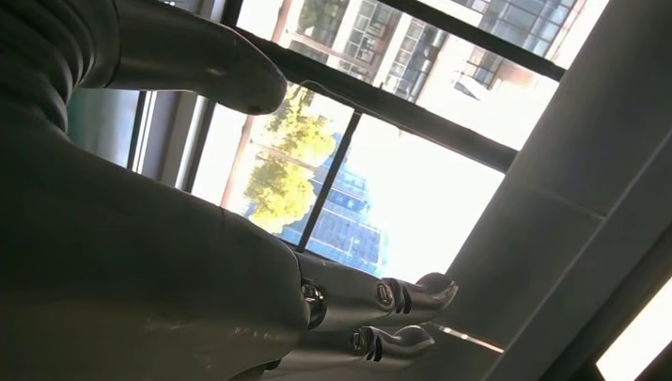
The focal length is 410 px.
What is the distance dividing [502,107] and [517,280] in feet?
3.23

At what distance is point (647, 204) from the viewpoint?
1999 mm

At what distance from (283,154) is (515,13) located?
4.817 ft

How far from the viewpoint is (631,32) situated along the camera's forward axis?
181.6 centimetres

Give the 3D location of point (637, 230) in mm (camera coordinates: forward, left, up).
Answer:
(2040, -1556, -209)

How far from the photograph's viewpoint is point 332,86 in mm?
2251

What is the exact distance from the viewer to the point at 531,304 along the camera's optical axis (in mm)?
2304

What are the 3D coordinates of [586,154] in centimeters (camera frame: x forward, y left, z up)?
(202.5, -128.3, 18.3)

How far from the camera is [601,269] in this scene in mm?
2122

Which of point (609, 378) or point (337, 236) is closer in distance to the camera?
point (609, 378)

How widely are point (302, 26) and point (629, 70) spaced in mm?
1653

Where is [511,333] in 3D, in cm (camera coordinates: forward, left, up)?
(237.8, -104.0, -84.5)

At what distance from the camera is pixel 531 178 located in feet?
6.96

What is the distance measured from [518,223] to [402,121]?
2.781 feet

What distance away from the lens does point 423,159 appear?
7.661 feet

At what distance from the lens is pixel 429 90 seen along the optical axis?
2.22m

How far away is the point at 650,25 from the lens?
179.0cm

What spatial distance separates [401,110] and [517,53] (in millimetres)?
667

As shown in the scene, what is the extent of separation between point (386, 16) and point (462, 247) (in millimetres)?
1353

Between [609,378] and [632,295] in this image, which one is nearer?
[609,378]
